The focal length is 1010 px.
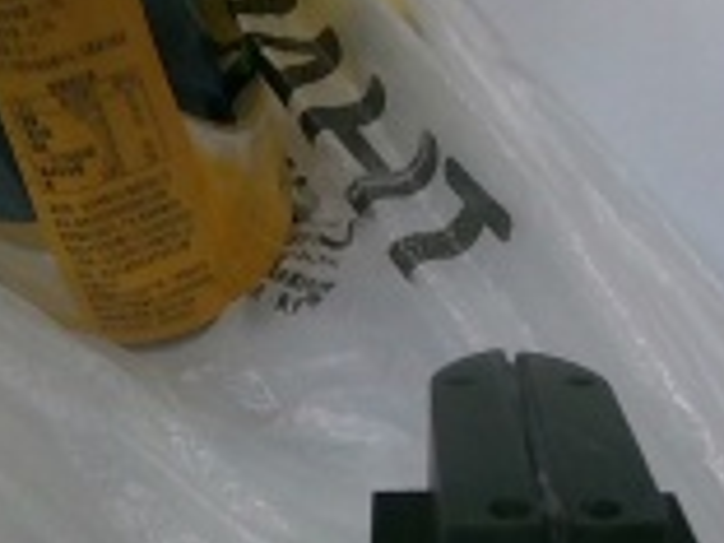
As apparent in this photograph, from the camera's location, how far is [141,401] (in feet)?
0.605

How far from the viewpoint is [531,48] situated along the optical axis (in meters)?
0.242

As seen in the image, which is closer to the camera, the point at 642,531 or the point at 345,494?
the point at 642,531

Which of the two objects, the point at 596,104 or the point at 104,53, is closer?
the point at 104,53

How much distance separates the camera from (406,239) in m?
0.201

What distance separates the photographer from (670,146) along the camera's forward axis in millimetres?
220

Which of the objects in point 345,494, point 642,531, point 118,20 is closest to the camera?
point 642,531

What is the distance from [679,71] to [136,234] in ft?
0.438

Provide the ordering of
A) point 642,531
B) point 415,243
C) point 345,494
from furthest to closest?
point 415,243 > point 345,494 > point 642,531

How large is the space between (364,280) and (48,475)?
2.67 inches

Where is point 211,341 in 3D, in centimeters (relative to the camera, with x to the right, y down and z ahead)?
(-2.8, 1.3, 19.2)

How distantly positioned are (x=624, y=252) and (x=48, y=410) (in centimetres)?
11.3

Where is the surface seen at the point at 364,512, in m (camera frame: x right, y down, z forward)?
(0.000, 0.041, 0.169)

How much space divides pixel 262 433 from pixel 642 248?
83 millimetres

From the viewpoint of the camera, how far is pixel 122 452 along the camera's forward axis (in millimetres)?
179

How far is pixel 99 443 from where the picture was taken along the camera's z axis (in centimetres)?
18.0

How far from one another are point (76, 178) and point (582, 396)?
95mm

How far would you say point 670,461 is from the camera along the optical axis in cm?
17.2

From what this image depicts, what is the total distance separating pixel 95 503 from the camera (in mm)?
174

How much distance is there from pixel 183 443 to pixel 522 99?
10.6 centimetres

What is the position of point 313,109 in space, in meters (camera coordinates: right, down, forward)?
(-0.010, -0.034, 0.218)

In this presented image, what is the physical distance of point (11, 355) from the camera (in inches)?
7.51

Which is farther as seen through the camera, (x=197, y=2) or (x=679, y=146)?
(x=679, y=146)
